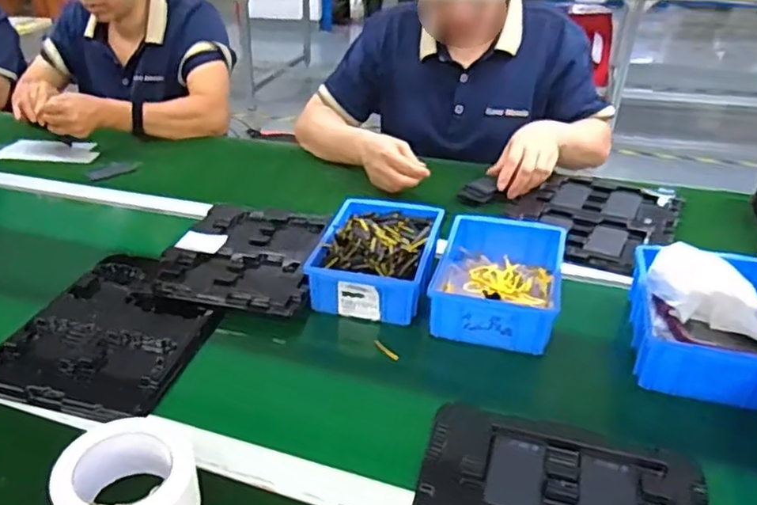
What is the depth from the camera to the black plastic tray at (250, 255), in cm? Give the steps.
Edge pixels: (156, 268), (307, 291)
Real size across the view ≈ 21.1 cm
Size in pixels = sqrt((307 - 156)^2 + (291 - 268)^2) = 153 px
Focal length ≈ 630 px
Distance = focal length * real size / size in pixels = 630 * 21.1 / 153 = 86.9 cm
